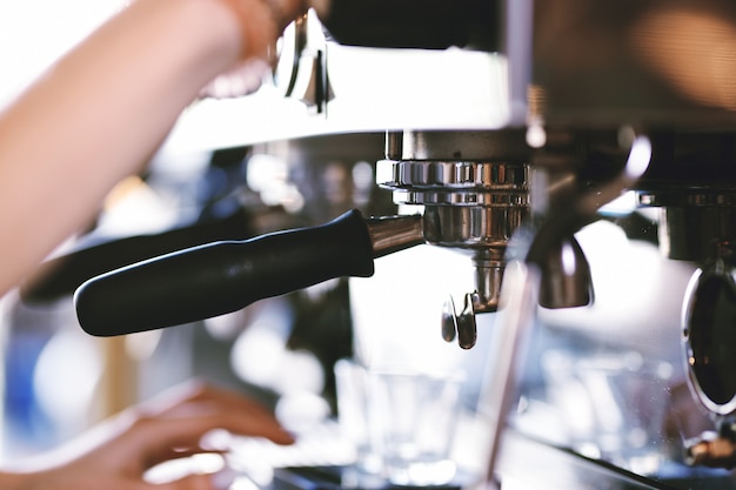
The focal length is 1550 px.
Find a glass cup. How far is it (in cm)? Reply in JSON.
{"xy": [414, 425], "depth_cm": 98.9}
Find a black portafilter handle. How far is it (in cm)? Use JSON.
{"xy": [236, 274], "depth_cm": 66.3}
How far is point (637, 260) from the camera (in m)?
0.830
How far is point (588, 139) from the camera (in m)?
0.715
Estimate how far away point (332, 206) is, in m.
1.184
